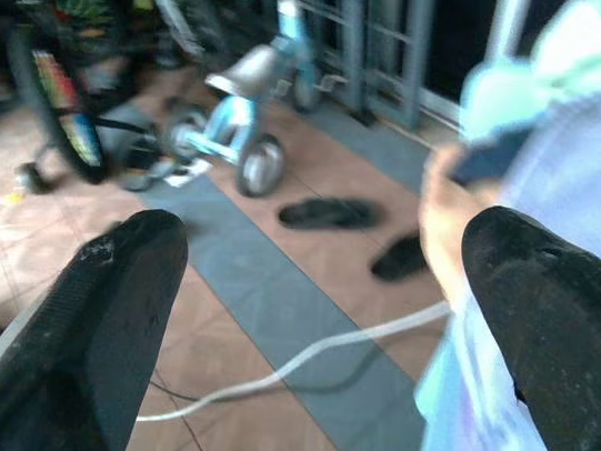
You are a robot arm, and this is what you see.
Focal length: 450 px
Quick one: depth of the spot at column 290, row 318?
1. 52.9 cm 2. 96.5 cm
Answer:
2.
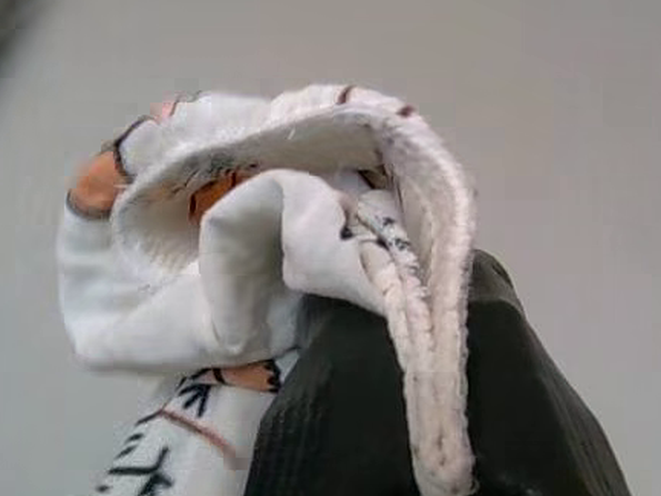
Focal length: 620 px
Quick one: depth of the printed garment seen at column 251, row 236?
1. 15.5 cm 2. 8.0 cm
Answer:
2.
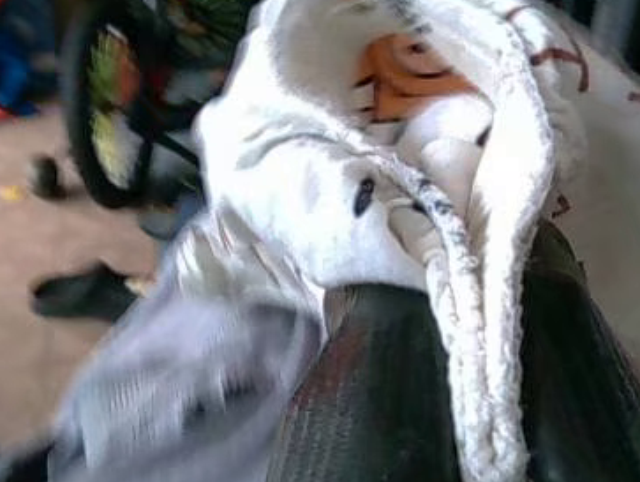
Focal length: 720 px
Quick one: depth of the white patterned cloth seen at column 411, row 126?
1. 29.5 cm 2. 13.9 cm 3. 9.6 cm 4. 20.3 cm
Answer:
3.
